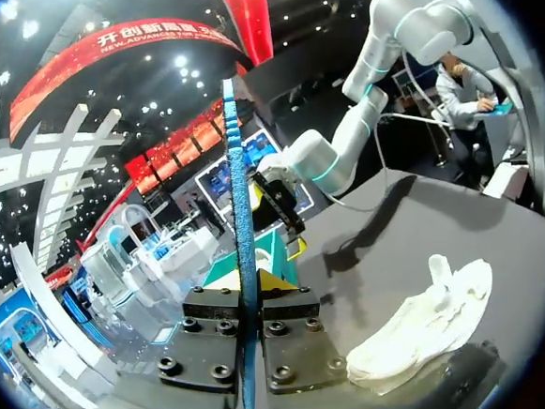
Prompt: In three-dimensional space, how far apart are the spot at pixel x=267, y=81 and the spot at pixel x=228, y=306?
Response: Around 8.1 ft.

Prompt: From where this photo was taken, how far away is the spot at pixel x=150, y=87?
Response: Close to 11.9 ft.

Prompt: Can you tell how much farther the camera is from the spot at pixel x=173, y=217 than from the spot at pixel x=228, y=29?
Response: Close to 8.4 ft.

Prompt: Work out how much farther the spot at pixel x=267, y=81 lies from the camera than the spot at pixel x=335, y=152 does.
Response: Around 5.2 ft deeper.

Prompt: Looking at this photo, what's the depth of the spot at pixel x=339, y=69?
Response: The depth is 6.6 ft.

